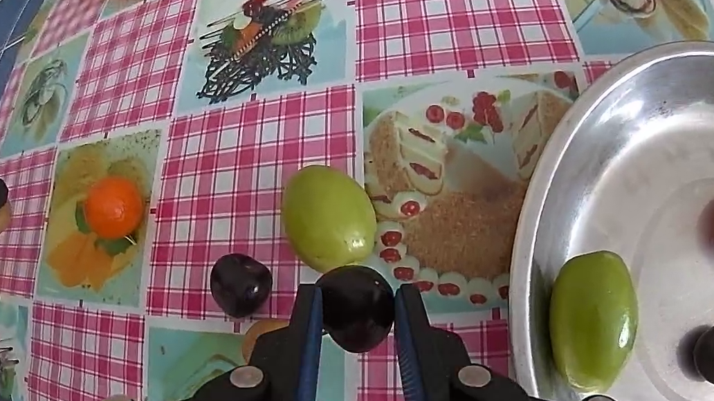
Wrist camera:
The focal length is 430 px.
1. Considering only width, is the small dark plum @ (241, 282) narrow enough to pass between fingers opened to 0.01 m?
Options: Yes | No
No
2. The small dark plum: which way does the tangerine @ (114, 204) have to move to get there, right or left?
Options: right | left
right
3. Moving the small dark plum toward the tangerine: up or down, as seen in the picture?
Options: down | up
up
